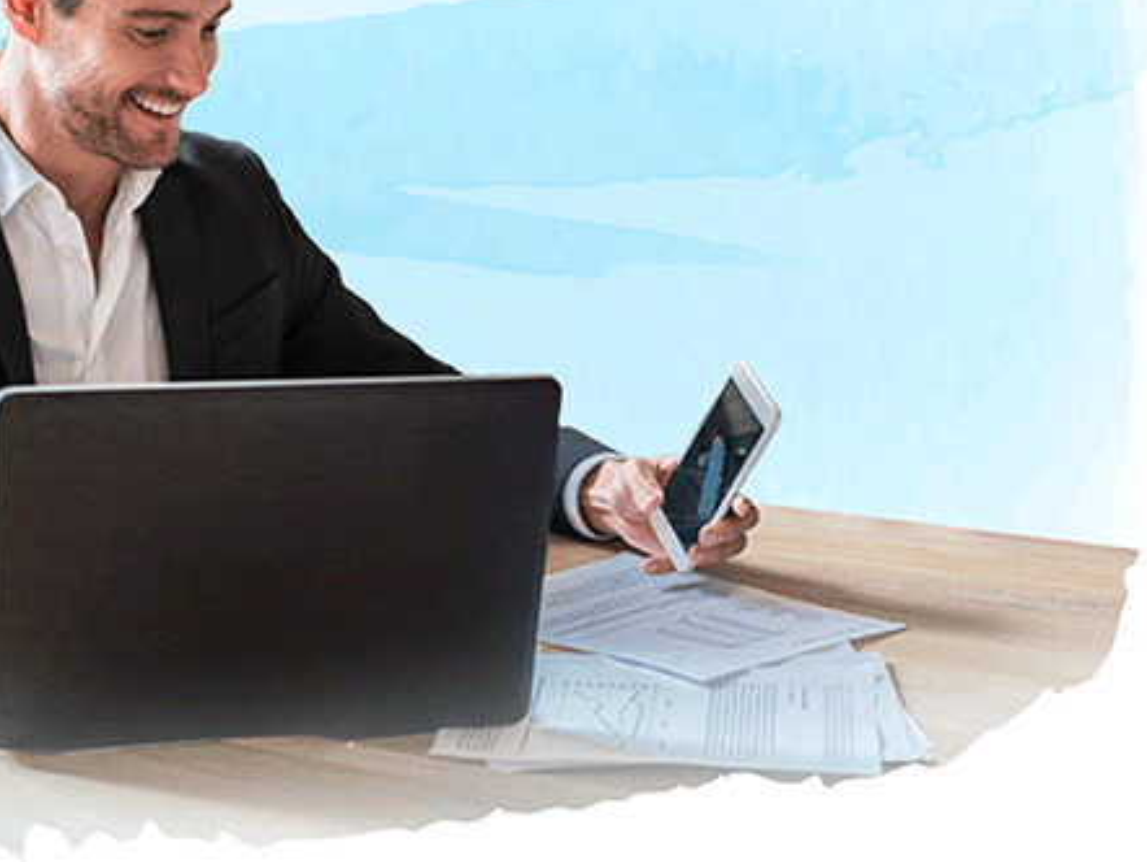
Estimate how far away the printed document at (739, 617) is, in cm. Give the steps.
Opposite edges: (537, 636), (901, 627)
True size ≈ 32.0 cm
Size in pixels = √((901 − 537)² + (636 − 627)²) = 364 px
Focal length ≈ 1580 px
Distance = focal length × true size ÷ size in pixels = 1580 × 32.0 ÷ 364 = 138.9 cm
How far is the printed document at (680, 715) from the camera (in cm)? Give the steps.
Opposite edges: (433, 740), (931, 743)
True size ≈ 36.8 cm
Size in pixels = √((931 − 433)² + (743 − 740)²) = 498 px
Distance = focal length × true size ÷ size in pixels = 1580 × 36.8 ÷ 498 = 116.8 cm
